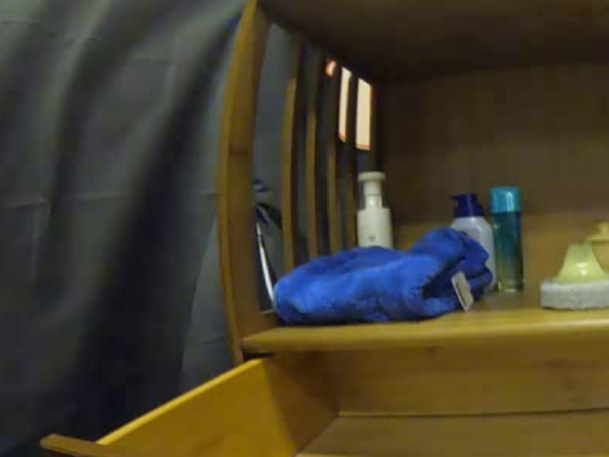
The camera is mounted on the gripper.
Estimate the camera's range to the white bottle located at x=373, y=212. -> 67.5 cm
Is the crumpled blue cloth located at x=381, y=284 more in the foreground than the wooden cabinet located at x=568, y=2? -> yes
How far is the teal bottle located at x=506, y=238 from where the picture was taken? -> 60.3 cm
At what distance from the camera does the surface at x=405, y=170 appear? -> 77.4 cm
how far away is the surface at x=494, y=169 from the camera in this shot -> 70.4 cm
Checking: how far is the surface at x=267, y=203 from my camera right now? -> 133.4 cm
